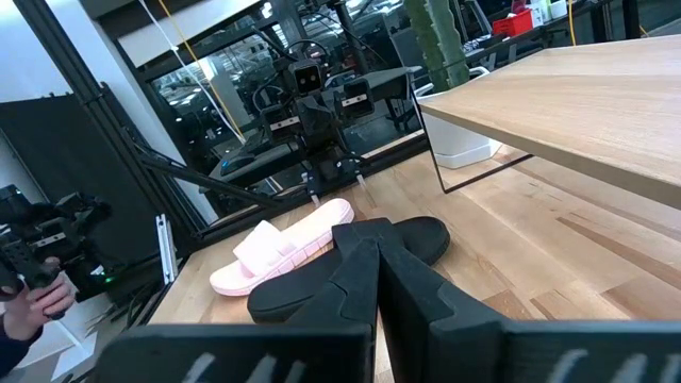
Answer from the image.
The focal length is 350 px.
**lateral/vertical alignment correction for the black slide at pixel (282, 294)
I need it in m. Answer in a sentence.**
Relative to where the gripper currently aims, the black slide at pixel (282, 294) lies 0.089 meters left and 0.205 meters down.

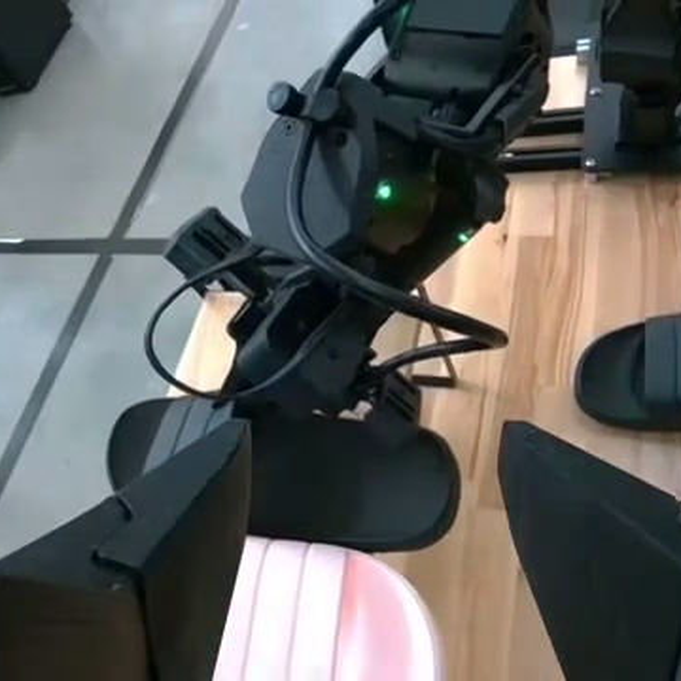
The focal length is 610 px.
**lateral/vertical alignment correction for the pink slide at pixel (330, 621)
I need it in m. Answer in a sentence.**
Relative to where the gripper currently aims, the pink slide at pixel (330, 621) lies 0.011 meters left and 0.192 meters down.

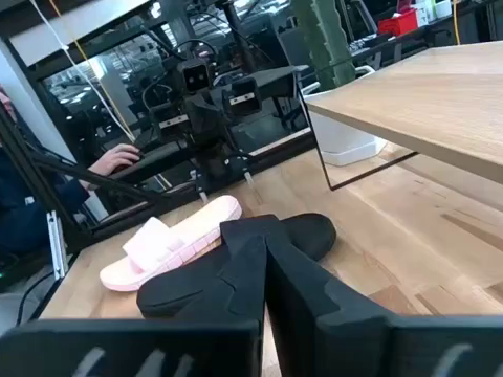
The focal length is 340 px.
**lateral/vertical alignment correction for the black slide at pixel (173, 288)
I need it in m. Answer in a sentence.**
Relative to where the gripper currently aims, the black slide at pixel (173, 288) lies 0.087 meters left and 0.205 meters down.

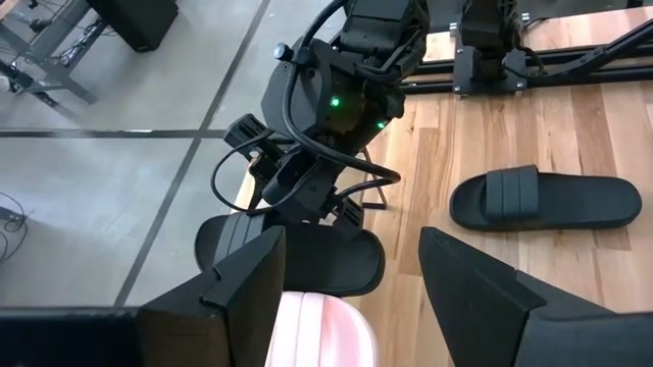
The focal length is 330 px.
**lateral/vertical alignment correction for the pink slide at pixel (322, 336)
I need it in m. Answer in a sentence.**
Relative to where the gripper currently aims, the pink slide at pixel (322, 336) lies 0.016 meters left and 0.195 meters down.

